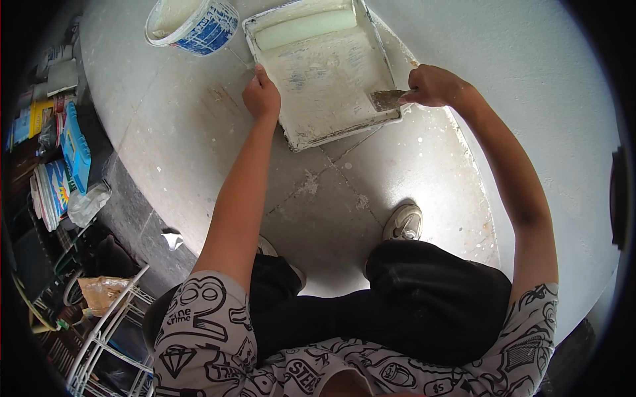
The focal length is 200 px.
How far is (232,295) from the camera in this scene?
20.1 cm

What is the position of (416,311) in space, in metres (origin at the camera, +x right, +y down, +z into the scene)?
(0.116, 0.131, 0.186)

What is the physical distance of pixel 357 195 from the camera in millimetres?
540

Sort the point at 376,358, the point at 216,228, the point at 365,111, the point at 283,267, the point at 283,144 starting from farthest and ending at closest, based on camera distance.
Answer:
the point at 283,267, the point at 283,144, the point at 365,111, the point at 216,228, the point at 376,358

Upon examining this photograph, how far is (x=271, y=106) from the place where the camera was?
1.217 ft

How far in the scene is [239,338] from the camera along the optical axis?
170 mm

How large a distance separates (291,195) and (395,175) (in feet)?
0.942

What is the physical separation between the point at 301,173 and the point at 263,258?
252 mm

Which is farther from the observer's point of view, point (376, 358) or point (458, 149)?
point (458, 149)

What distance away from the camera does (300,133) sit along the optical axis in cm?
46.6

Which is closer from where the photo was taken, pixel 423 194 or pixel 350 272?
pixel 423 194

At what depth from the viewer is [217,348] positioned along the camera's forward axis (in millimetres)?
139

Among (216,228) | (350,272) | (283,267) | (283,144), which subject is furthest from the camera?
(350,272)

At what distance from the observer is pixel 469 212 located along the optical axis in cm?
55.0

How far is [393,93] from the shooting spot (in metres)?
0.366

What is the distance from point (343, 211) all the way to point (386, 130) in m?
0.249

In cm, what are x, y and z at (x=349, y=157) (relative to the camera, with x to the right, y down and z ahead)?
(8.5, -10.4, 50.4)

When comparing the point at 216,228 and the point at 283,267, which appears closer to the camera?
the point at 216,228

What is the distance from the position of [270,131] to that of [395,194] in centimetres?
36.9

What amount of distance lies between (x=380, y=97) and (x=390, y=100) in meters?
0.026

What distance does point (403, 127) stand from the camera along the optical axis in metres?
0.467

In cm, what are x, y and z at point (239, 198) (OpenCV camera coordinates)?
(-11.6, 0.1, 29.7)

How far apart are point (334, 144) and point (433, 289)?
15.67 inches
